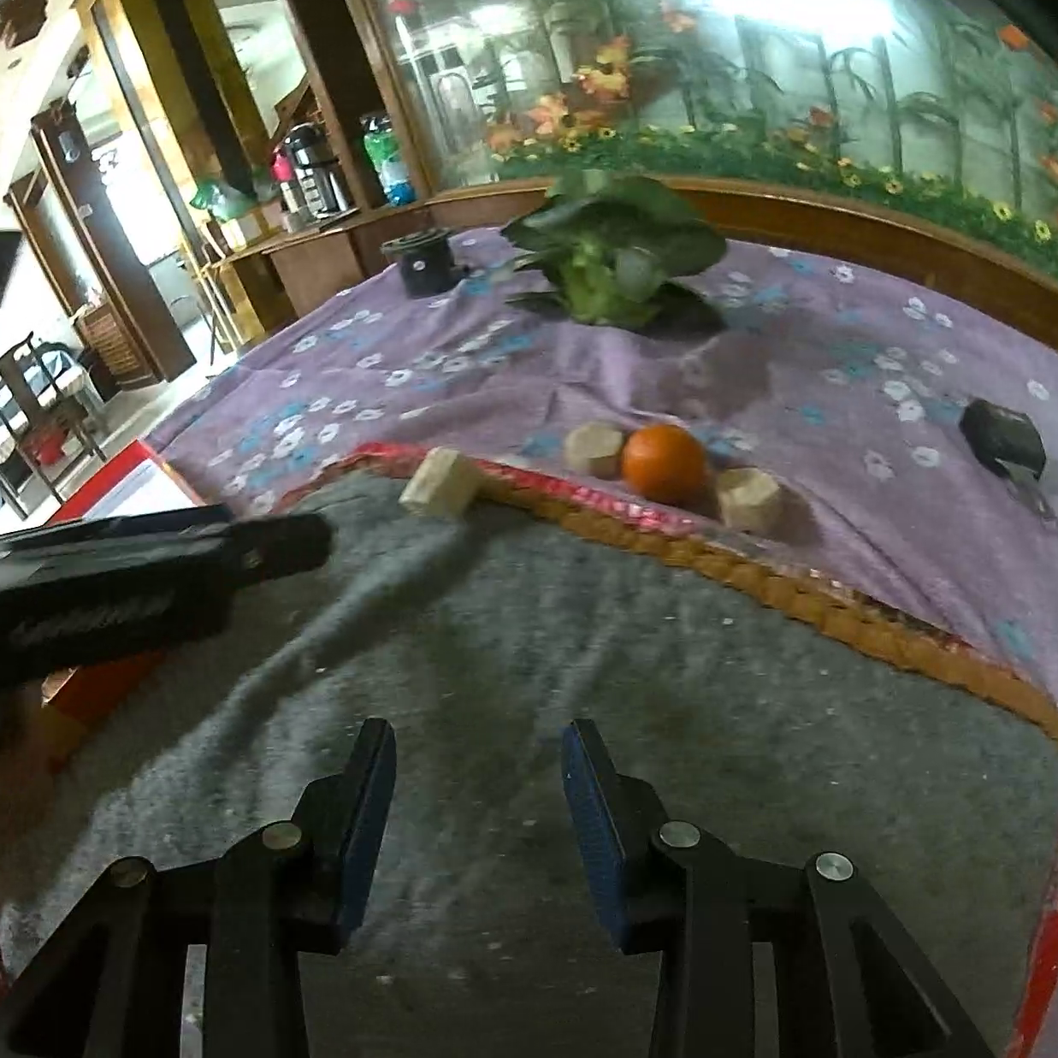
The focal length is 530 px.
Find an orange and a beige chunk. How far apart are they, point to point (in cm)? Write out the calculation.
Orange: at (662, 458), depth ≈ 19.4 cm
Beige chunk: at (444, 486), depth ≈ 20.9 cm
Difference in the image plane ≈ 8.7 cm
Depth difference = 20.9 - 19.4 = 1.5 cm
Total distance = √(difference in the image plane² + depth difference²) = √(8.7² + 1.5²) = 8.8 cm
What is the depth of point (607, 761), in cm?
9.8
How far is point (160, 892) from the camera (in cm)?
6.4
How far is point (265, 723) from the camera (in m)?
0.190
